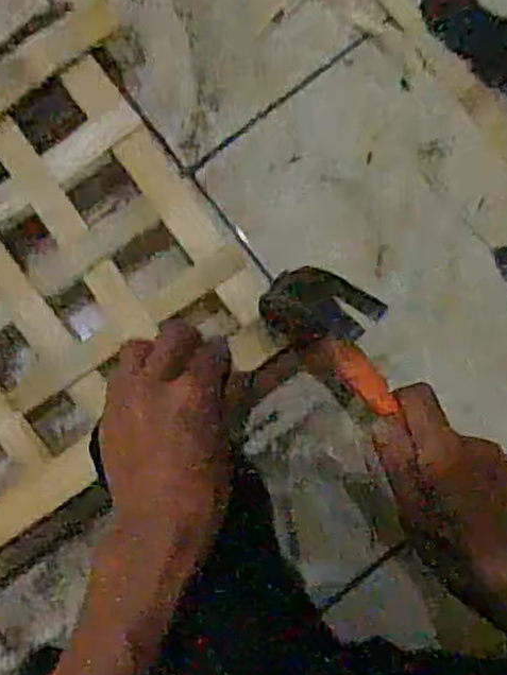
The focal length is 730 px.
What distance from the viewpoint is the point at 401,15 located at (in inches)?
21.48

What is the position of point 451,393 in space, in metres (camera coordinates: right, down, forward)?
(0.142, 0.041, 0.520)

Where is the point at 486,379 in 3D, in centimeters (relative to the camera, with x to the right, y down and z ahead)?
(16.8, 3.1, 52.3)

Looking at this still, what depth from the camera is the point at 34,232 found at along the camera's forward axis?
45.4 centimetres

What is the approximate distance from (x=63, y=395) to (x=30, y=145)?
15.1cm

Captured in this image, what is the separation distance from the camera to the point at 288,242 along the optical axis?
51.9cm

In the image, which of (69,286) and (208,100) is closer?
(69,286)

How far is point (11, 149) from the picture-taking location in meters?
0.454

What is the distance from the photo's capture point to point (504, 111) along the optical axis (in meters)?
0.543

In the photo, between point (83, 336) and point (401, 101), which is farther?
point (401, 101)

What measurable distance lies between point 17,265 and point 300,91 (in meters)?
0.231

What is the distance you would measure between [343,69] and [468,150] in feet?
0.344

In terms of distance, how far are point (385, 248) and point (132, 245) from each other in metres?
0.184

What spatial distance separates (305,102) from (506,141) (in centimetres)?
14.8

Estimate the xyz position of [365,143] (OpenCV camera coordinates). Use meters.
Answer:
(0.079, -0.134, 0.534)

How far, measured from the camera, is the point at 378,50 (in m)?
0.540

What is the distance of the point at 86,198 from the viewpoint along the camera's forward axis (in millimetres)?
459

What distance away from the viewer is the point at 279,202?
0.524 m

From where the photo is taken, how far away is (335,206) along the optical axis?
0.529 meters

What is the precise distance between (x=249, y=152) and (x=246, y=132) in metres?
0.014
